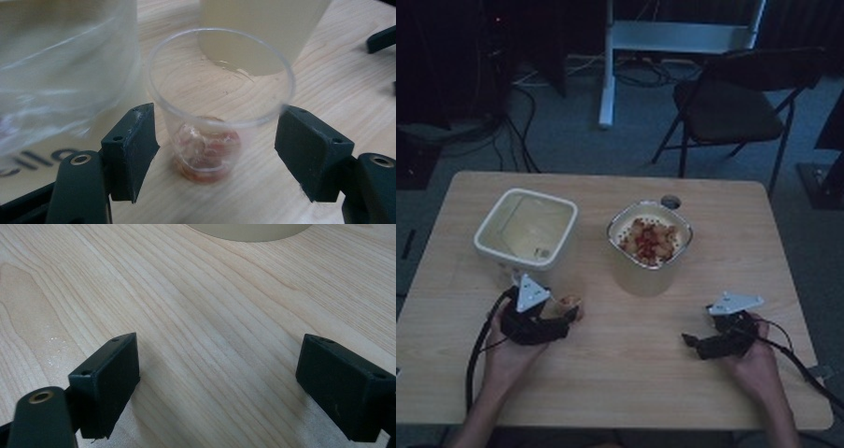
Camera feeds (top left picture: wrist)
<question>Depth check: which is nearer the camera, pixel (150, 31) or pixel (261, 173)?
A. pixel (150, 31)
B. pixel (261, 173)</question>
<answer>B.</answer>
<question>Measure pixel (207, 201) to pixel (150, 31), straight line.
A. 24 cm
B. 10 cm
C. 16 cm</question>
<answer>A.</answer>
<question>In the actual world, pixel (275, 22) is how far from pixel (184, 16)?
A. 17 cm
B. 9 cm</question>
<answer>A.</answer>
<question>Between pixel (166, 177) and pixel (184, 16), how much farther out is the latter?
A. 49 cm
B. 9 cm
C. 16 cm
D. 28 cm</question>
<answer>C.</answer>
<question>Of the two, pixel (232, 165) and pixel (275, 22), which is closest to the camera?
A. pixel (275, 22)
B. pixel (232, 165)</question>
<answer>B.</answer>
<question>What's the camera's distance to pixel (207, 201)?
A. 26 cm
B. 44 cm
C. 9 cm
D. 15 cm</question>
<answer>D.</answer>
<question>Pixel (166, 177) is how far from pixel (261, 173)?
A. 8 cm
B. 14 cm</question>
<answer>A.</answer>
